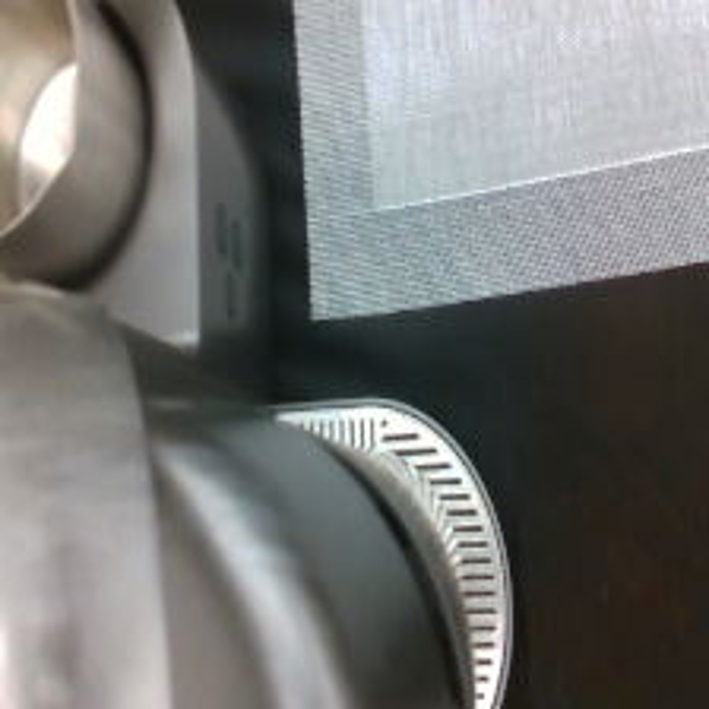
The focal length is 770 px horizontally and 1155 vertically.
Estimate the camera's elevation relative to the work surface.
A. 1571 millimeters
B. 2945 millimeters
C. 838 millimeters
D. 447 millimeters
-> D
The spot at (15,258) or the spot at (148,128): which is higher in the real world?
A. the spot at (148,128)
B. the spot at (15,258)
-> B
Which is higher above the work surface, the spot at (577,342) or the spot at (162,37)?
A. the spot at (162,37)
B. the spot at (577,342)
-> A
